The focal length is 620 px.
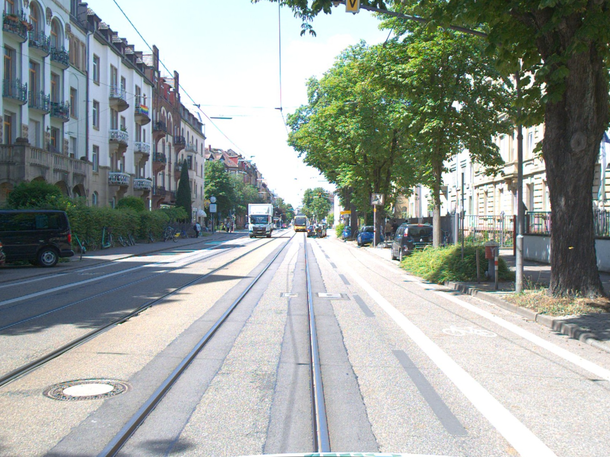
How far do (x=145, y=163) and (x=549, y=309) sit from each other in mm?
57041

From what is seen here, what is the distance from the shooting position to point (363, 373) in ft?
21.4

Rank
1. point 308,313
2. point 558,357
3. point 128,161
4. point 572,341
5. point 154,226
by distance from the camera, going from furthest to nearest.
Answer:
point 128,161 > point 154,226 > point 308,313 > point 572,341 > point 558,357

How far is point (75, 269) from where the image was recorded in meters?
22.6

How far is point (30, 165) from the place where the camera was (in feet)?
112

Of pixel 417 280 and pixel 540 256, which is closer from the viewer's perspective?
pixel 417 280

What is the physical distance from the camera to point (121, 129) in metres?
53.6

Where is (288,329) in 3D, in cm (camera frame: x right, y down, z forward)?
(-24, 143, 914)

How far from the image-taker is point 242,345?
26.2 ft

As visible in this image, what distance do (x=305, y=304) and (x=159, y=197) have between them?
60014 millimetres

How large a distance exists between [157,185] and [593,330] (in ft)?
218

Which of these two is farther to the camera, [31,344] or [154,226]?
[154,226]

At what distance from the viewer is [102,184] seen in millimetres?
52368

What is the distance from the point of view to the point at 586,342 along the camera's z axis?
28.7 feet

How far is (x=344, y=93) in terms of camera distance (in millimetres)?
38516

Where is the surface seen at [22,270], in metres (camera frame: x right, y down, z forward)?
(-9.44, 1.35, 20.79)

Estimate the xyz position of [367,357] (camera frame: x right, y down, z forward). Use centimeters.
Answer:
(75, 146, 731)

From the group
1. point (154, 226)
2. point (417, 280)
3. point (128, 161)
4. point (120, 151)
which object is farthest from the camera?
point (128, 161)

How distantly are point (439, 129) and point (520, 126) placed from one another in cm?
1127

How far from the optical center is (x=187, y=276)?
1816 cm

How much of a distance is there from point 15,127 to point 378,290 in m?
28.7

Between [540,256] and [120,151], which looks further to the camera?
[120,151]

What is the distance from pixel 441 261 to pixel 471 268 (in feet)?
6.25
